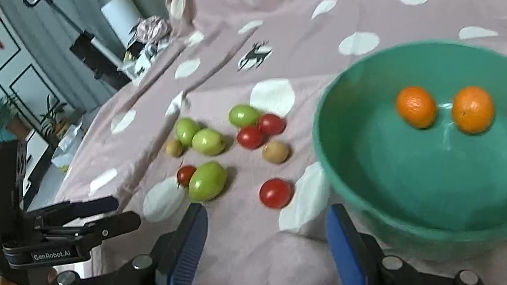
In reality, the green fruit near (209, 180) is 5 centimeters wide.
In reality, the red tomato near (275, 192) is 3 centimeters wide.
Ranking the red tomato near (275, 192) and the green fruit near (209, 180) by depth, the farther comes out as the green fruit.
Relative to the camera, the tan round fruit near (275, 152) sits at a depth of 29 centimeters.
